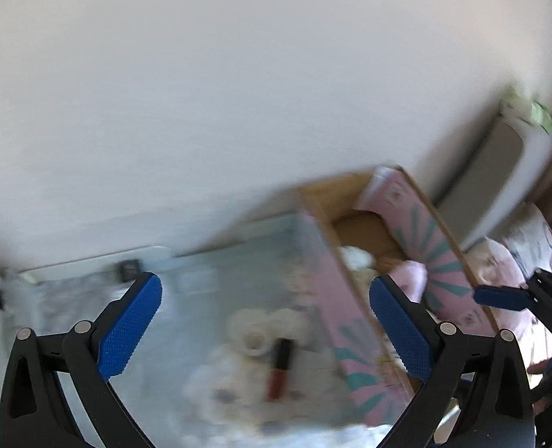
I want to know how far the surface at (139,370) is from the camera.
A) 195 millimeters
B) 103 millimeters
A
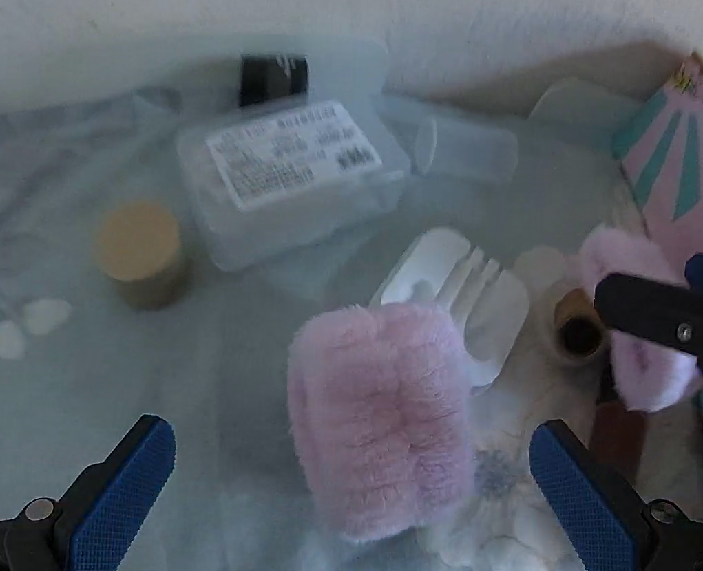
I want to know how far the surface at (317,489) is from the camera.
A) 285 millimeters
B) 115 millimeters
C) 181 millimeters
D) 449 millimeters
B
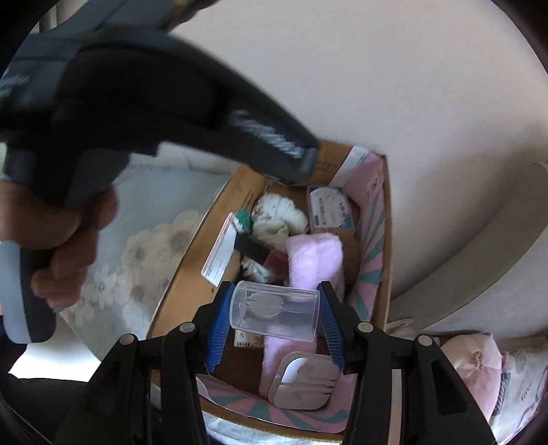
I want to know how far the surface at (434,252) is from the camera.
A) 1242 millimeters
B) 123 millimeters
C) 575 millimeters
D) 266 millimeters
D
